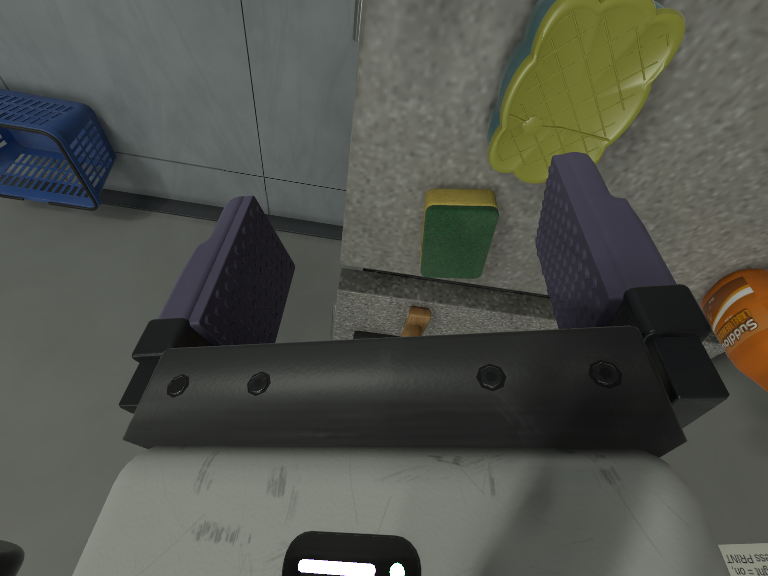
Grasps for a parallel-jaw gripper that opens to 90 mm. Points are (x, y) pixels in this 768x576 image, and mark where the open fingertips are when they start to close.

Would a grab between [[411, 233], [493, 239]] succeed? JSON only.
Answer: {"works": true}

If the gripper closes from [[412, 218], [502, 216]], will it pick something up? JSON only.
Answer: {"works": true}

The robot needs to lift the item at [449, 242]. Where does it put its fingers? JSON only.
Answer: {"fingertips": [[411, 229], [496, 231]]}

